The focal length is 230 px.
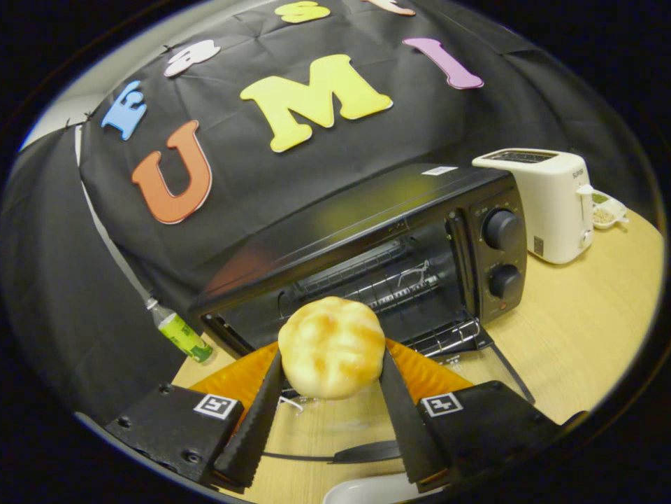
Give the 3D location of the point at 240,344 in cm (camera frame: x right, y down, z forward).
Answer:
(-10.0, 11.2, 20.9)

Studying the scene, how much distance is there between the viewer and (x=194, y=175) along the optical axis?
20.41 inches

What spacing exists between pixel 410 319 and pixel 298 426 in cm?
20.6

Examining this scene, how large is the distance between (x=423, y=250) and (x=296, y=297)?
0.760ft

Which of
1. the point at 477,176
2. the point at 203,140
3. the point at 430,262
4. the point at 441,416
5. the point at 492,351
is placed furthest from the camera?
the point at 203,140

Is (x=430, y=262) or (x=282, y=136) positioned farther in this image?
(x=282, y=136)

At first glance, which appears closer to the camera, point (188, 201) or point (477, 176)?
point (477, 176)

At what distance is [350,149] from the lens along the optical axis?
1.638ft

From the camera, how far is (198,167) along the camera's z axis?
1.682ft

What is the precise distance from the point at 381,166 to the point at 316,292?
36.1cm

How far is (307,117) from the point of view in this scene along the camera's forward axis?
0.48m

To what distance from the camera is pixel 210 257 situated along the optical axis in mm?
588

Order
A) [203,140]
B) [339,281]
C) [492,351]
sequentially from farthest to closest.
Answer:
[203,140], [339,281], [492,351]

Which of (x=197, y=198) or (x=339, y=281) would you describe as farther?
(x=197, y=198)

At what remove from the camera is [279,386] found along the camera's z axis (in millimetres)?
99

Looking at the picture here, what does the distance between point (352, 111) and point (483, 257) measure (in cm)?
51.8

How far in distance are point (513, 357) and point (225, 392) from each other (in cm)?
25.9

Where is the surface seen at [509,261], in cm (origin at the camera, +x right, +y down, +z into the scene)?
(15.7, 0.8, 16.2)

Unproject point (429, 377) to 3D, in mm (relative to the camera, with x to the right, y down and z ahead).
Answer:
(44, 66, 85)

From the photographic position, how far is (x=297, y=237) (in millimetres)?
226

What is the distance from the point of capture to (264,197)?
540 mm

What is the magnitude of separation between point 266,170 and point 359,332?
525 mm

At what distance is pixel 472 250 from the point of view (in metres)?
0.16
